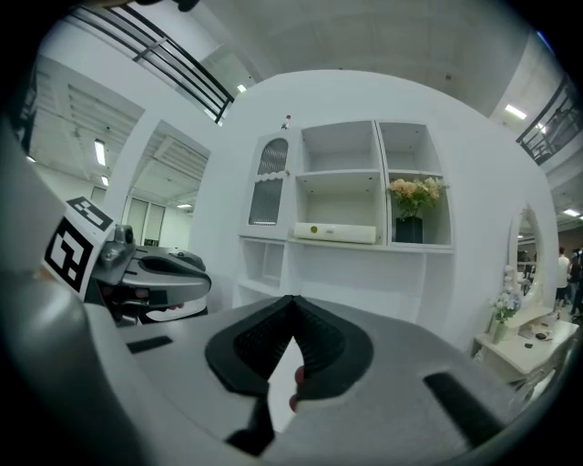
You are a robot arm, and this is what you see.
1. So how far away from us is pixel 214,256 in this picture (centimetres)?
Approximately 116.7 centimetres.
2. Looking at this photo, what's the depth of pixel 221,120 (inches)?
Roughly 70.4 inches.
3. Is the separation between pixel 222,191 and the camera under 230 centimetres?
yes
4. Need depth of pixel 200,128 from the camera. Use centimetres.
I'd say 143.9 centimetres.
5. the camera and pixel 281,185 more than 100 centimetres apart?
no
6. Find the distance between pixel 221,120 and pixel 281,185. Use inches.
The distance is about 89.3 inches.
